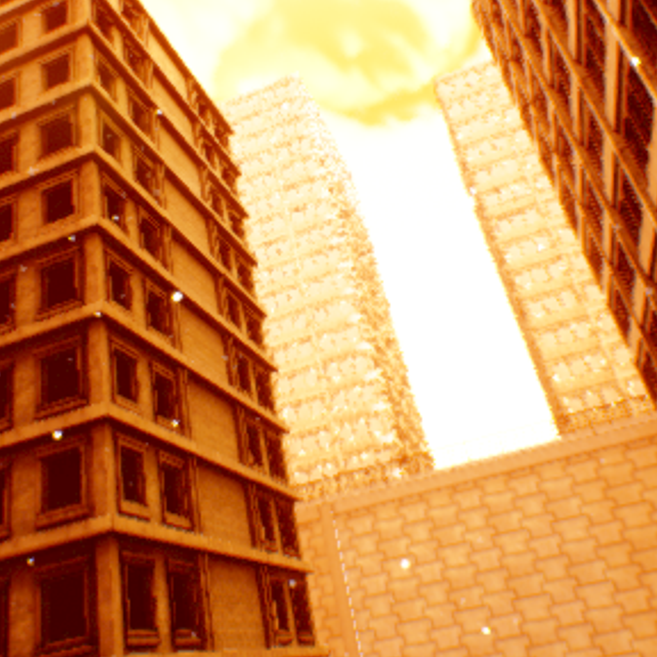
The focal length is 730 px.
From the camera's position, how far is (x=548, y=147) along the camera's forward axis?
36.9m

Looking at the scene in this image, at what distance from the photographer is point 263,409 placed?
32.1 m

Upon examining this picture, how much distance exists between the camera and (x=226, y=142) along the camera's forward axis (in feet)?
134

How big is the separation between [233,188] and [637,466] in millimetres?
33564

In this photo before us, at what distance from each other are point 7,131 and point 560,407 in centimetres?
5360

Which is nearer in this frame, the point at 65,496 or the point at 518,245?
the point at 65,496

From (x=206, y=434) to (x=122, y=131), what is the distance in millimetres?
11748

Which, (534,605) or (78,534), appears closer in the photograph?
(78,534)

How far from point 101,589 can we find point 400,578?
130 ft

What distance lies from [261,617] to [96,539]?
980cm

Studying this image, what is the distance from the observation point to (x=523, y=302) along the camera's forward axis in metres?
68.5

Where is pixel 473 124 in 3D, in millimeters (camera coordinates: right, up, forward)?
(14914, 21914, 76189)

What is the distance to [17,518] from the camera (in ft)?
64.4

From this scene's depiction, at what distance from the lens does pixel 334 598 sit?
55.9 m

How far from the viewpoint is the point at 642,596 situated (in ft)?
166

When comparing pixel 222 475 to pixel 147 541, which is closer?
pixel 147 541

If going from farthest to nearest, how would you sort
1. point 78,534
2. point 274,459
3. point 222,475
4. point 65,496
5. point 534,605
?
point 534,605, point 274,459, point 222,475, point 65,496, point 78,534

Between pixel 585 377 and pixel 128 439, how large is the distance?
5179 centimetres

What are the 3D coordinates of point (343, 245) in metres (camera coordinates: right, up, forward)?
(1.22, 9.23, 76.65)

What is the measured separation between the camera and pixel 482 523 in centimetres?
5469

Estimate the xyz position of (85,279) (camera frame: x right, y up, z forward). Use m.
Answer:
(-7.50, 1.60, 21.70)

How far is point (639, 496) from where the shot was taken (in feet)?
172

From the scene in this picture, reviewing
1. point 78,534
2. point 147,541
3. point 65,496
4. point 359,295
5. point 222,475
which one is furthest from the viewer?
point 359,295
